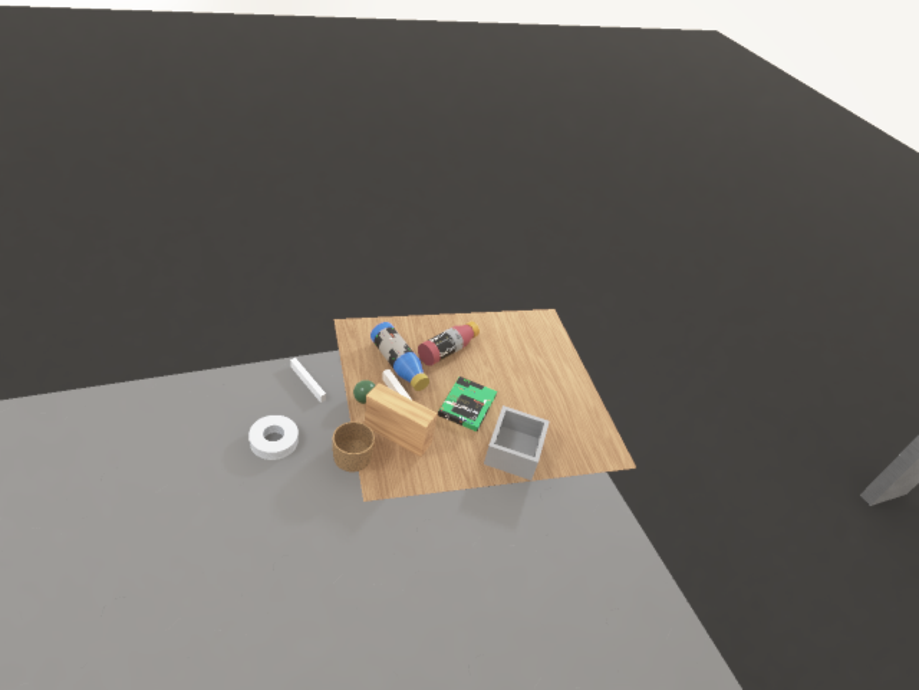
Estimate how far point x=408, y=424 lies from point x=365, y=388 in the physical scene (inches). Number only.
4.4
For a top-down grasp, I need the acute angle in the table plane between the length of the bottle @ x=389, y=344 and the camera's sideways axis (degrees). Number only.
57
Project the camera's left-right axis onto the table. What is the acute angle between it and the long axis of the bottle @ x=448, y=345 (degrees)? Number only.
44
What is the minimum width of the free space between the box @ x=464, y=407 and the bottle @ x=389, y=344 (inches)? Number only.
1.5
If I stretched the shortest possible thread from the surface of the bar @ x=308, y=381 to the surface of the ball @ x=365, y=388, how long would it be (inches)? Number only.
1.7
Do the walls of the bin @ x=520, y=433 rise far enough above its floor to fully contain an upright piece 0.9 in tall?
Yep
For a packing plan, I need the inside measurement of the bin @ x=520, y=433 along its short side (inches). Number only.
2.6
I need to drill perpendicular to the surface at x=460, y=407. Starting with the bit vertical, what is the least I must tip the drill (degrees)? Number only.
0
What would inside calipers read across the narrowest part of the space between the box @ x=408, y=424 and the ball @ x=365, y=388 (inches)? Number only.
0.5
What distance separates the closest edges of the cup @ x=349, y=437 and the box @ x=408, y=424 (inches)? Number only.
1.1
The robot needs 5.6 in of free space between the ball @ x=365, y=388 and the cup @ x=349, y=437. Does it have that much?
Nope
